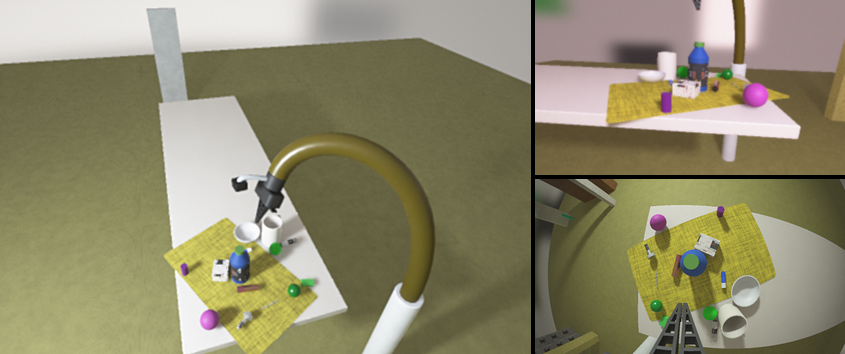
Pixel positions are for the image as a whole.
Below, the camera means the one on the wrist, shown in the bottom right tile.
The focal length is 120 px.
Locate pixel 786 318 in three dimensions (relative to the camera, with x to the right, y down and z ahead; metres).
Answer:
(0.381, 0.206, 0.313)

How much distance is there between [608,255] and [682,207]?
3.927ft

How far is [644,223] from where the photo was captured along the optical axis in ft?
3.50

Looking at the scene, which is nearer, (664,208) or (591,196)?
(664,208)

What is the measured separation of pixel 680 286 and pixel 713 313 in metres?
0.14

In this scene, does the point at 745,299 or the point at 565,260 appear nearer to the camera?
the point at 745,299

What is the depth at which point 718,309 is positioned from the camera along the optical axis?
0.35m

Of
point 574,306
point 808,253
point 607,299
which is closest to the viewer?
point 808,253

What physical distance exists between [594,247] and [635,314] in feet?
3.43

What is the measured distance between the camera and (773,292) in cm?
32.7

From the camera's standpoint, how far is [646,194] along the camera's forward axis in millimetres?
1080

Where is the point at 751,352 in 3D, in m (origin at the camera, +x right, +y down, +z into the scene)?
(0.669, 0.932, 0.882)

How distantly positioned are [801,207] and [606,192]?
2692mm

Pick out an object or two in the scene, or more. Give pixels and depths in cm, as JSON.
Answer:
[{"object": "box", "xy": [707, 245], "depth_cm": 32.7}, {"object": "bowl", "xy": [745, 290], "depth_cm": 33.7}, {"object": "mug", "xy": [733, 323], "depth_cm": 32.5}, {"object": "bottle", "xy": [693, 262], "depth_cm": 22.2}, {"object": "ball", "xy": [709, 313], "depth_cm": 31.1}, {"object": "battery", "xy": [676, 266], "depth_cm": 35.1}]

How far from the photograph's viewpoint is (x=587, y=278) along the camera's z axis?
1.18 m

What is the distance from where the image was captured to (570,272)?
1.27 meters

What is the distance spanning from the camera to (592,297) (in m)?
1.16

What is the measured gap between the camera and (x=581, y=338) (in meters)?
0.90
